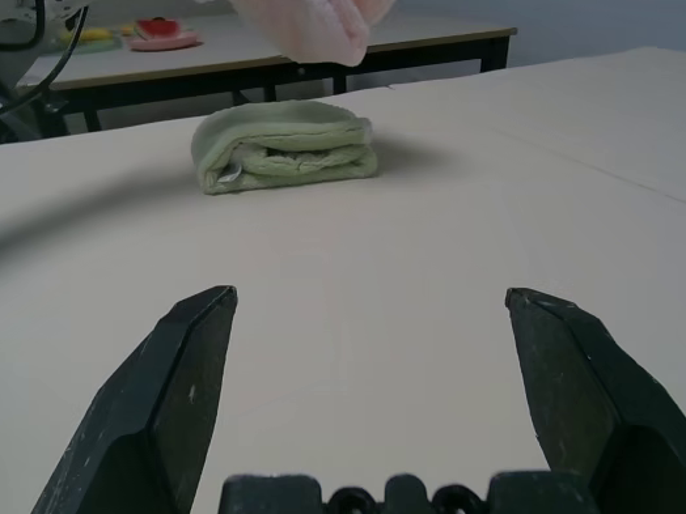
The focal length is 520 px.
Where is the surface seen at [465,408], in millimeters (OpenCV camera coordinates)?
(56, 70, 240)

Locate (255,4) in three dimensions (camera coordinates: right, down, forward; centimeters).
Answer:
(-6.7, -19.4, 39.3)

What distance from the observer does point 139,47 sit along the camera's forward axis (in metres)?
1.429

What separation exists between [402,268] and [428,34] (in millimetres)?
1236

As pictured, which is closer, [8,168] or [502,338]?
[502,338]

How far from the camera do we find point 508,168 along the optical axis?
514 millimetres

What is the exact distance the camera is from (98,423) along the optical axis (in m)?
0.078

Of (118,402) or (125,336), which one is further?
(125,336)

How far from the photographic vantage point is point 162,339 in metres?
0.094

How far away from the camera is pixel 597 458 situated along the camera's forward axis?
3.34 inches

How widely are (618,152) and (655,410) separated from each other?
1.774 feet

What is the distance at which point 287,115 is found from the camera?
52.2 centimetres

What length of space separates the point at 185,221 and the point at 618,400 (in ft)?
1.275

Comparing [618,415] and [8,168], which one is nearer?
[618,415]

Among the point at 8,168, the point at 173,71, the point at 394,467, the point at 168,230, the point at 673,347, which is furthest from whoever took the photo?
the point at 173,71

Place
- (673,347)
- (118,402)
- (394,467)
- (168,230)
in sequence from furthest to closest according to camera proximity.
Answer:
(168,230)
(673,347)
(394,467)
(118,402)

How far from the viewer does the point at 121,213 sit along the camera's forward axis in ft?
1.452

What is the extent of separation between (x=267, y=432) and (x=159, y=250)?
20.5 cm

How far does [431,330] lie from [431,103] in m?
0.530

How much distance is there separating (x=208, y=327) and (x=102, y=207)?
1.329 ft

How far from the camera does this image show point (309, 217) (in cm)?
42.8

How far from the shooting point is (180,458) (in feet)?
0.288

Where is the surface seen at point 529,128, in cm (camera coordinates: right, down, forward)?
(22.2, -15.3, 62.9)
